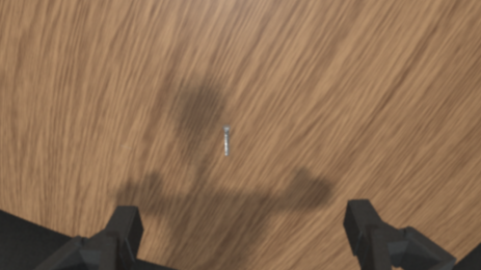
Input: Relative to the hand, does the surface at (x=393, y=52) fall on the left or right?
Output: right
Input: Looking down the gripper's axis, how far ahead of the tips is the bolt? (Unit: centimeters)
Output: 9.1 cm
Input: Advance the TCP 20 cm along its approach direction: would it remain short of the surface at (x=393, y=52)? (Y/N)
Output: N
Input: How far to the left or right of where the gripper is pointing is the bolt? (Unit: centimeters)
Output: 1.0 cm to the left
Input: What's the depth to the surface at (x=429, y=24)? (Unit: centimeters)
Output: 19.5 cm
